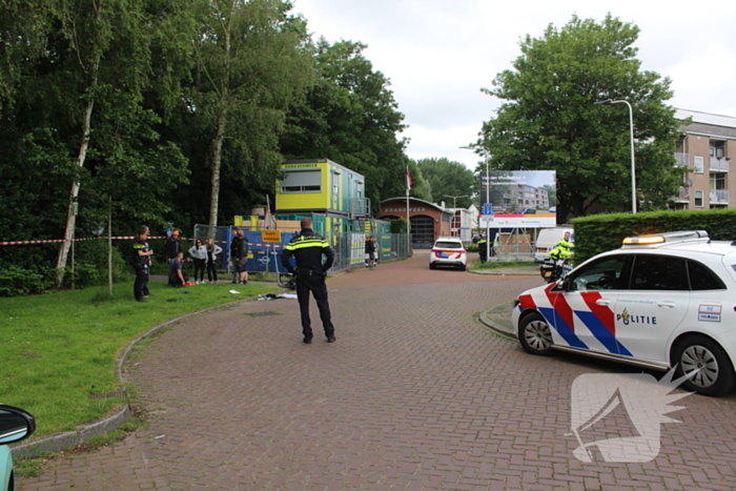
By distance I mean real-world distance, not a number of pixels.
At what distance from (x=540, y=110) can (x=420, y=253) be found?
2413 centimetres

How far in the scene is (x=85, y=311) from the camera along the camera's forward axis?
1087cm

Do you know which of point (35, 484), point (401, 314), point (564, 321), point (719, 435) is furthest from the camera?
point (401, 314)

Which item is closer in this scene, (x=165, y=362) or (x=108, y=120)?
(x=165, y=362)

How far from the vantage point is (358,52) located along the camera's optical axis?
45.4 meters

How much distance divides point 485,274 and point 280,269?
988 centimetres

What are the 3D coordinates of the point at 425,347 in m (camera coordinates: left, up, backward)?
(-0.90, -1.59, -8.27)

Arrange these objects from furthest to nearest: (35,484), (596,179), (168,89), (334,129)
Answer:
(334,129) → (596,179) → (168,89) → (35,484)

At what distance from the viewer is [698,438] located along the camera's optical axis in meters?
4.44

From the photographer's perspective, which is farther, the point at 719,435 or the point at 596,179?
the point at 596,179

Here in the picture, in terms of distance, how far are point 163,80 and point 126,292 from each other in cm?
825

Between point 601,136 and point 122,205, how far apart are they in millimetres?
28442

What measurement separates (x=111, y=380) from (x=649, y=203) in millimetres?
34539

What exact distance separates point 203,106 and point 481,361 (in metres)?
20.3

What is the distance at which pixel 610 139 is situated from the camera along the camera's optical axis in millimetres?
31844

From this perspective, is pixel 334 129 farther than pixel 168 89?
Yes

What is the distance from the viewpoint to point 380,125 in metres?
46.3

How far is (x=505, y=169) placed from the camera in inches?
1426

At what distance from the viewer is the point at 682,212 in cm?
1211

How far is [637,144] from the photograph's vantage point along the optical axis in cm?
3322

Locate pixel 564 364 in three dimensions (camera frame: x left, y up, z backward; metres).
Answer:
(-2.67, -1.61, -7.18)

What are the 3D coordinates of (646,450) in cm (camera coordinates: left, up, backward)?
(-220, -162, -418)

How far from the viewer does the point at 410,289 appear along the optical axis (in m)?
17.5
